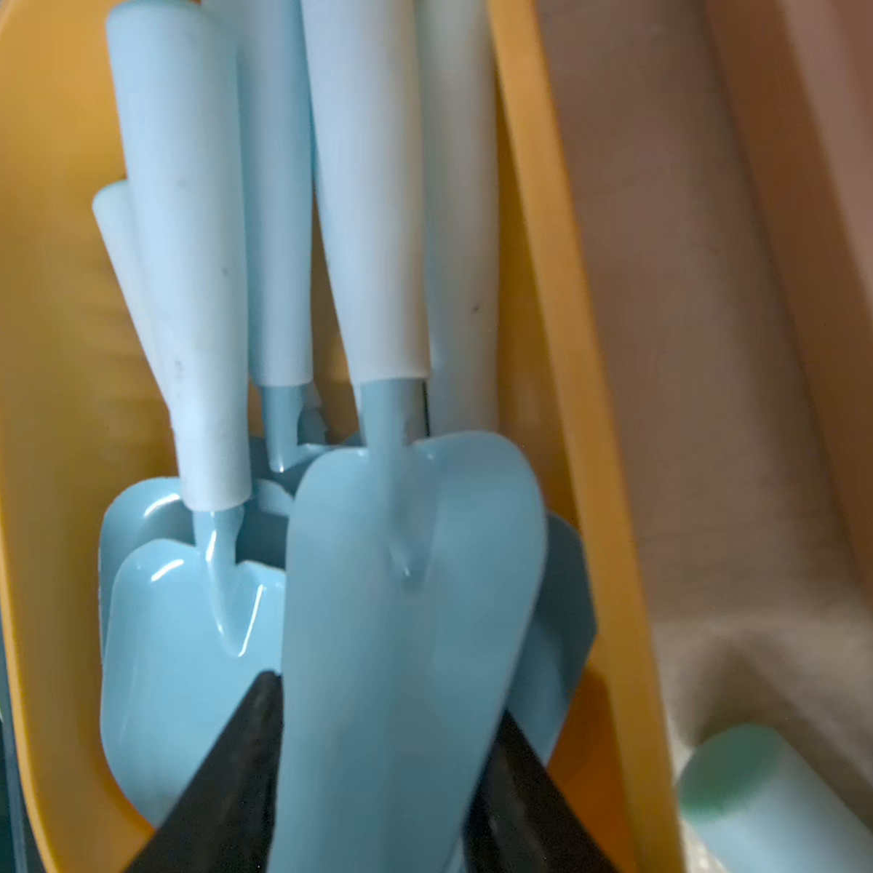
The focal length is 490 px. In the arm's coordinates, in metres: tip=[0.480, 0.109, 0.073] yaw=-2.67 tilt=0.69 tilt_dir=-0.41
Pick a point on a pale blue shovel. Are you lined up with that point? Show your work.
Pale blue shovel: pixel (196, 604)
Spot straight below the gripper: (372, 712)
Gap right in the image: about -0.066 m
Gap up in the image: about 0.007 m
Image right, in the arm's axes = (cos(yaw), sin(yaw)) = (cos(-2.67), sin(-2.67)) = (-0.891, -0.454)
Image up, in the arm's axes = (-sin(yaw), cos(yaw)) = (0.454, -0.891)
Move = gap right * image right + gap up * image up = -0.066 * (-0.891, -0.454) + 0.007 * (0.454, -0.891) = (0.062, 0.024) m
Goal = tip + move = (0.480, 0.109) + (0.062, 0.024) = (0.542, 0.133) m
Distance to move = sqrt(0.062^2 + 0.024^2) = 0.066 m
Lined up (within 0.02 m)? 0.066 >= 0.02, so no
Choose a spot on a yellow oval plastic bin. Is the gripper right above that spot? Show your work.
Yellow oval plastic bin: pixel (74, 423)
Spot straight below the gripper: (372, 712)
Gap right in the image: about -0.118 m
Gap up in the image: about 0.057 m
Image right, in the arm's axes = (cos(yaw), sin(yaw)) = (cos(-2.67), sin(-2.67)) = (-0.891, -0.454)
Image up, in the arm's axes = (-sin(yaw), cos(yaw)) = (0.454, -0.891)
Move = gap right * image right + gap up * image up = -0.118 * (-0.891, -0.454) + 0.057 * (0.454, -0.891) = (0.131, 0.003) m
Goal = tip + move = (0.480, 0.109) + (0.131, 0.003) = (0.611, 0.112) m
Distance to move = sqrt(0.131^2 + 0.003^2) = 0.131 m
Lined up (within 0.02 m)? 0.131 >= 0.02, so no
